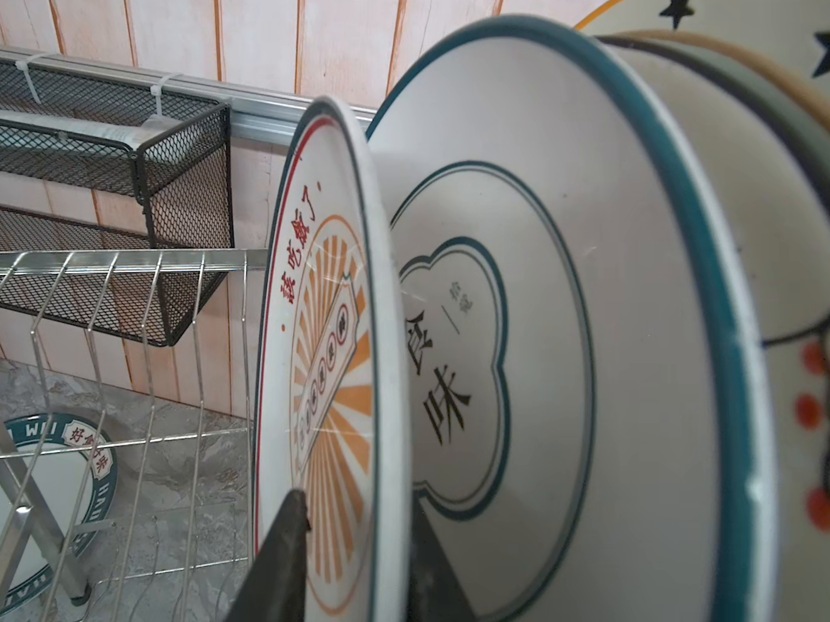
Is the straight-line distance from the robot's fingertips to the star plate located at (819, 31) more than 0.21 m?
1: Yes 2: No
=> 2
In relation to the star plate located at (819, 31), is the sunburst plate located at (329, 358) right or left in the image?
1: left 2: right
=> 1
If the robot picked up the sunburst plate located at (329, 358) and carried it over to the star plate located at (819, 31), would it move up or down in the image?
1: down 2: up
=> 2
Does a 0.07 m forward stroke of the gripper carry the fingertips past the sunburst plate located at (329, 358)?
1: No 2: Yes
=> 2
